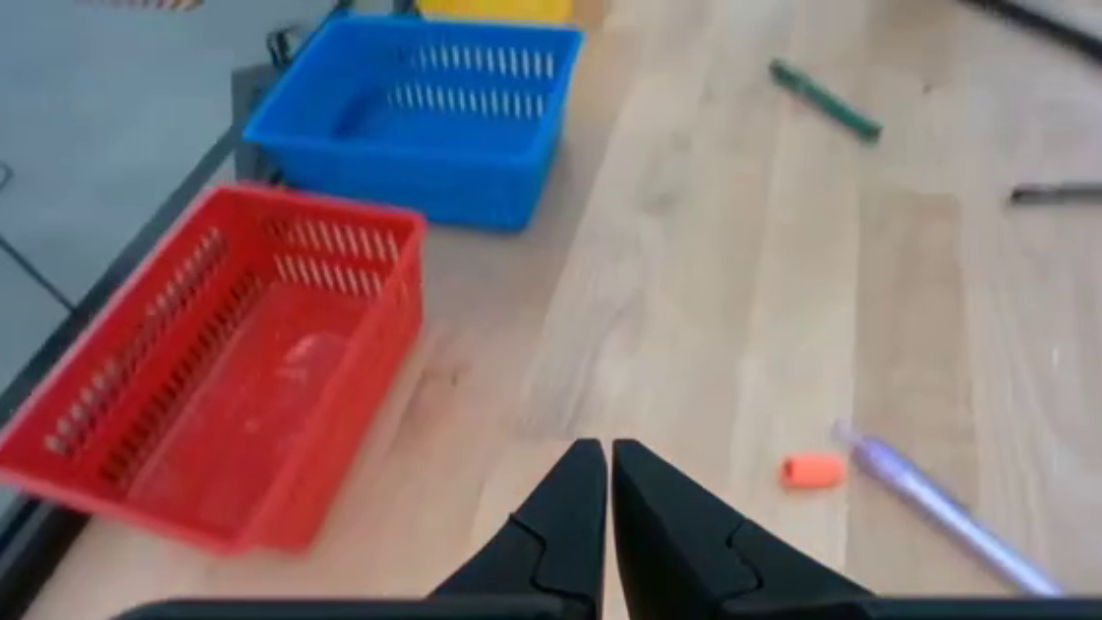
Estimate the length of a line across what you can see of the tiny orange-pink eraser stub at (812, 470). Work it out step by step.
Real size: about 2.5 cm
Opposite edges: (782, 470), (845, 470)
Size in pixels = 845 - 782 = 63 px
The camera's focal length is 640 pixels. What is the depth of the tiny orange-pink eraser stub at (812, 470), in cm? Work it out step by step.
Distance = focal length * real size / size in pixels = 640 * 2.5 / 63 = 25.4 cm
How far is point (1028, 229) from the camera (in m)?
0.313
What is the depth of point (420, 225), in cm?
26.6
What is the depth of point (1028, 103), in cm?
36.4
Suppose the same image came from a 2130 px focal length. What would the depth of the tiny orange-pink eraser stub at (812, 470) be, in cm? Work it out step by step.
Distance = focal length * real size / size in pixels = 2130 * 2.5 / 63 = 84.5 cm
